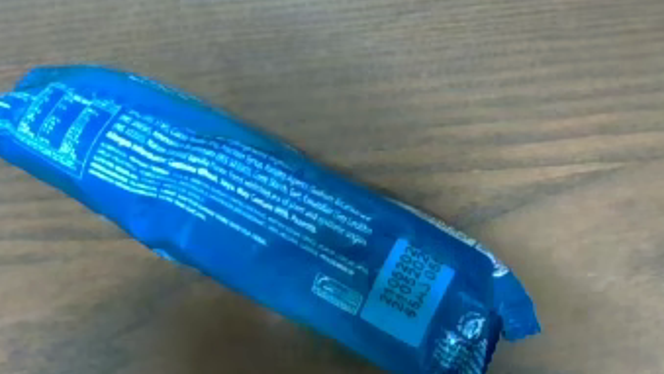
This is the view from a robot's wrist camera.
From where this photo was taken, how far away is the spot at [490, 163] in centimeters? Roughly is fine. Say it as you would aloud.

Twenty-two centimetres

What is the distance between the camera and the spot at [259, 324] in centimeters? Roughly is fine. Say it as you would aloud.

Twenty centimetres

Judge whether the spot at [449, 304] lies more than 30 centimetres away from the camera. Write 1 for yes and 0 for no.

0

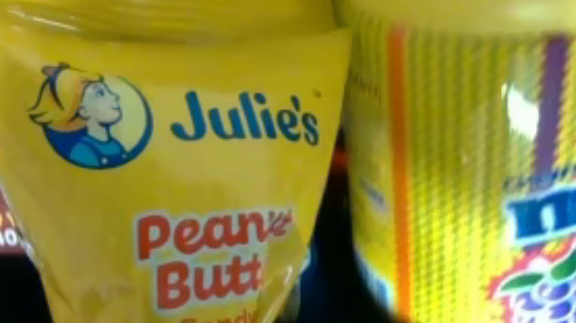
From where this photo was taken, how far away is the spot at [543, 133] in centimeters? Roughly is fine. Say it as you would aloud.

Ten centimetres

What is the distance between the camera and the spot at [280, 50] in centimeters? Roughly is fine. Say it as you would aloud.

Nine centimetres

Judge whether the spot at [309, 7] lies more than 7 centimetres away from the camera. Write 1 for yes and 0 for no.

1

